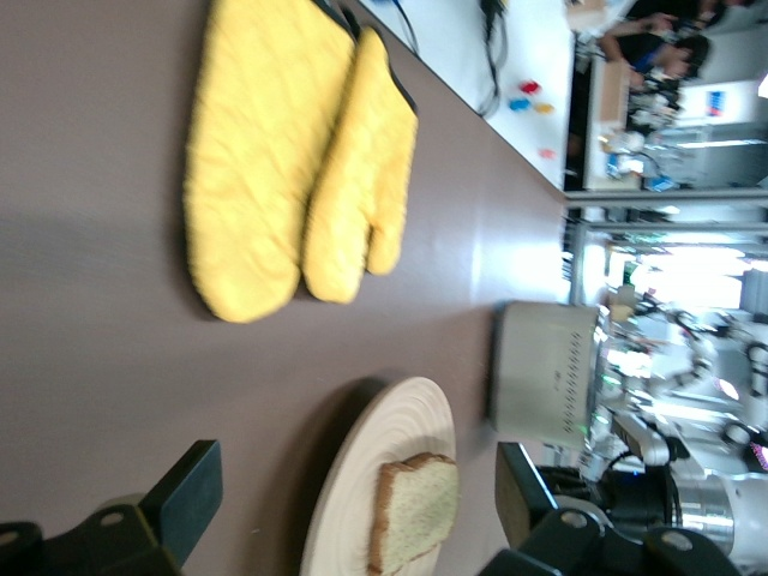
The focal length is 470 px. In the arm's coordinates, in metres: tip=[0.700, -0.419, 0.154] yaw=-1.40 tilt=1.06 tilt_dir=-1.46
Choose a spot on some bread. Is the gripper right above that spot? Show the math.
Bread: pixel (417, 492)
Going straight down, the gripper lands at: (105, 397)
Gap right in the picture: about 0.285 m
Gap up in the picture: about -0.196 m
Picture right, in the arm's axes = (cos(yaw), sin(yaw)) = (cos(-1.40), sin(-1.40)) = (0.170, -0.985)
Picture up, in the arm's axes = (-sin(yaw), cos(yaw)) = (0.985, 0.170)
Move = gap right * picture right + gap up * picture up = 0.285 * (0.170, -0.985) + (-0.196) * (0.985, 0.170) = (-0.145, -0.314) m
New position = tip + move = (0.700, -0.419) + (-0.145, -0.314) = (0.555, -0.733) m
Distance to move = sqrt((-0.145)^2 + (-0.314)^2) = 0.346 m
Lined up (within 0.02 m)? 0.346 >= 0.02, so no
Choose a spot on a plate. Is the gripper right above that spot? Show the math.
Plate: pixel (406, 420)
Going straight down, the gripper lands at: (105, 397)
Gap right in the picture: about 0.285 m
Gap up in the picture: about -0.117 m
Picture right, in the arm's axes = (cos(yaw), sin(yaw)) = (cos(-1.40), sin(-1.40)) = (0.170, -0.985)
Picture up, in the arm's axes = (-sin(yaw), cos(yaw)) = (0.985, 0.170)
Move = gap right * picture right + gap up * picture up = 0.285 * (0.170, -0.985) + (-0.117) * (0.985, 0.170) = (-0.067, -0.301) m
New position = tip + move = (0.700, -0.419) + (-0.067, -0.301) = (0.633, -0.720) m
Distance to move = sqrt((-0.067)^2 + (-0.301)^2) = 0.308 m
Lined up (within 0.02 m)? 0.308 >= 0.02, so no
